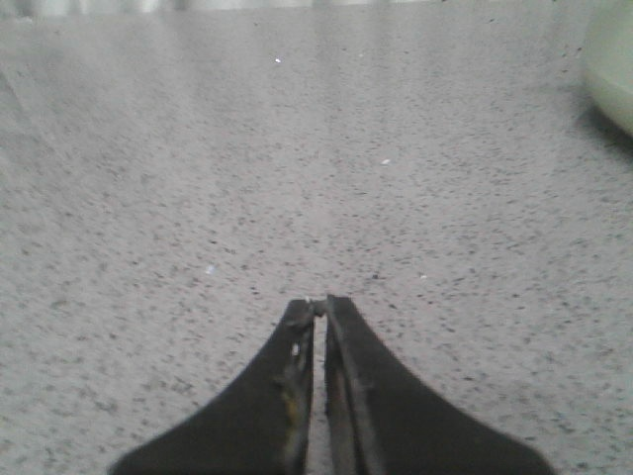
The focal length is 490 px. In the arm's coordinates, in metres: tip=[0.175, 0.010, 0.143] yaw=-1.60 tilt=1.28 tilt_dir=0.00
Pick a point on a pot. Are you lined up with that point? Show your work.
Pot: pixel (613, 59)
Where the gripper would land, going straight down: (322, 444)
Offset right in the picture ~ 0.150 m
Offset up in the picture ~ 0.172 m
Picture right, in the arm's axes = (cos(yaw), sin(yaw)) = (cos(-1.60), sin(-1.60)) = (-0.029, -1.000)
Picture up, in the arm's axes = (-sin(yaw), cos(yaw)) = (1.000, -0.029)
Move = offset right * picture right + offset up * picture up = 0.150 * (-0.029, -1.000) + 0.172 * (1.000, -0.029) = (0.168, -0.155) m
New position = tip + move = (0.175, 0.010) + (0.168, -0.155) = (0.343, -0.145) m
Distance to move = sqrt(0.168**2 + (-0.155)**2) = 0.229 m
Lined up (within 0.02 m)? 0.229 >= 0.02, so no
